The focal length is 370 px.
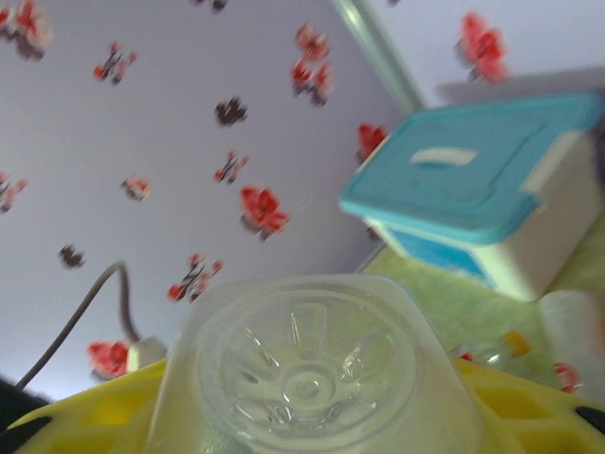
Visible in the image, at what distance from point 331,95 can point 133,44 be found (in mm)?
355

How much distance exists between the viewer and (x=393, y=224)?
1.723 ft

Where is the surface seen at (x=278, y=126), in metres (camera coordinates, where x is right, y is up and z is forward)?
(-0.051, 0.193, 0.700)

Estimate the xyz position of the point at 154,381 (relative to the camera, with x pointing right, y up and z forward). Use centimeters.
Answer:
(-3.2, -3.2, 7.6)

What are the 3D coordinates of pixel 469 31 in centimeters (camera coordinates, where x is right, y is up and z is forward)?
(24.8, 29.6, 55.1)

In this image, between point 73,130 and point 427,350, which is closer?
point 427,350

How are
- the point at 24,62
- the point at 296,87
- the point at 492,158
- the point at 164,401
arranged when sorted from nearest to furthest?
the point at 164,401 < the point at 492,158 < the point at 24,62 < the point at 296,87

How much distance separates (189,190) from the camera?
67.0 centimetres

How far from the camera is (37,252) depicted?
59.8 cm

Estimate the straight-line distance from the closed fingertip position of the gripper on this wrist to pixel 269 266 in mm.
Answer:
684

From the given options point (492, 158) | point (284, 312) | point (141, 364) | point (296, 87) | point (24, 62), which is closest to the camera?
point (284, 312)

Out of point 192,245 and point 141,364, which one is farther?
point 192,245

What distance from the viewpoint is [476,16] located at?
0.52 meters

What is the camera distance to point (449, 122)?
0.59m

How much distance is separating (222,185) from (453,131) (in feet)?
1.34

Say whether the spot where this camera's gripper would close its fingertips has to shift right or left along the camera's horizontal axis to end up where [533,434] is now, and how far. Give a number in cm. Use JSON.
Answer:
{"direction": "right", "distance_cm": 3.3}

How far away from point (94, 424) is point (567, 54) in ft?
1.98

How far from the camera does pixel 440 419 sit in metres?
0.06

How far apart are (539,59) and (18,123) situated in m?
0.76

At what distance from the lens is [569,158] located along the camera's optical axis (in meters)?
0.40

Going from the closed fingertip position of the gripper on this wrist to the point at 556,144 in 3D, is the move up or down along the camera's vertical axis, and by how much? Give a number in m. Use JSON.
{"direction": "up", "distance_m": 0.131}

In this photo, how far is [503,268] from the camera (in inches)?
17.54

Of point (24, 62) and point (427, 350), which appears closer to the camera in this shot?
point (427, 350)

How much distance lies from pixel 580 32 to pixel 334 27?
0.40 meters

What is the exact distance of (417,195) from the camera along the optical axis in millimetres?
513

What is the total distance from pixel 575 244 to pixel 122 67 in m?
0.72

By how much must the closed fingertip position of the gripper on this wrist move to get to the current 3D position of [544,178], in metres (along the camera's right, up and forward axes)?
(0.254, 0.089, 0.297)
